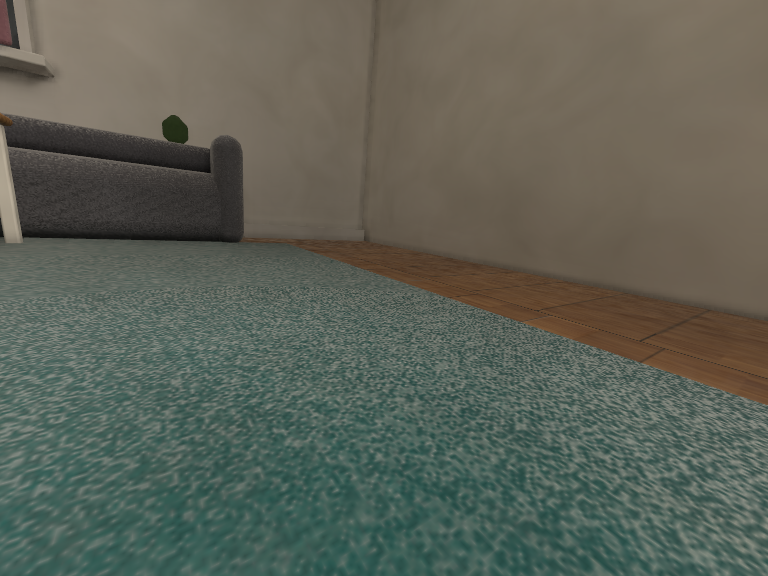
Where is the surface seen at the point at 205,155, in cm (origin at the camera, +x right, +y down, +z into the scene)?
(-96.2, -71.4, 169.5)

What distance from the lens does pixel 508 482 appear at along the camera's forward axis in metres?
0.256

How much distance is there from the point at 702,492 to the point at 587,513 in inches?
4.64

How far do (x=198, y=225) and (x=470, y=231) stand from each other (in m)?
1.518

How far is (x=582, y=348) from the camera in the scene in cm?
57.0

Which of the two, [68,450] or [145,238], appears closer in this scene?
[68,450]

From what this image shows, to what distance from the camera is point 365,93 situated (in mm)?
2664

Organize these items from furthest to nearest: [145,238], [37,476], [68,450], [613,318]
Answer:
1. [145,238]
2. [613,318]
3. [68,450]
4. [37,476]

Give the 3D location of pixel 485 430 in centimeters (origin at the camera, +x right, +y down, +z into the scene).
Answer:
(10.3, 14.4, 31.8)

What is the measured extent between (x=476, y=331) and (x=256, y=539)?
0.498 m

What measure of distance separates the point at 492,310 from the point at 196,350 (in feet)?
2.265

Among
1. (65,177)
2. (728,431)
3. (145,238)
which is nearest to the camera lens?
(728,431)

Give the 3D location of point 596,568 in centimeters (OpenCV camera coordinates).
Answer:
(13.2, 17.4, 19.5)

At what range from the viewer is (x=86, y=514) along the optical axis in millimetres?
202

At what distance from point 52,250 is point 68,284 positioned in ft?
1.955

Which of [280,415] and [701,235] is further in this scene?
[701,235]

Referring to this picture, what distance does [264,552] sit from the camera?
0.189 m

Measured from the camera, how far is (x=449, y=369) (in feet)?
1.460

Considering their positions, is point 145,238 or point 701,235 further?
point 145,238

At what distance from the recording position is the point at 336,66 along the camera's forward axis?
2478 millimetres

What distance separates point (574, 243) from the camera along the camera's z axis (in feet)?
4.727

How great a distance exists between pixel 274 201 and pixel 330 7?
1503mm

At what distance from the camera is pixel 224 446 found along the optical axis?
0.882 feet
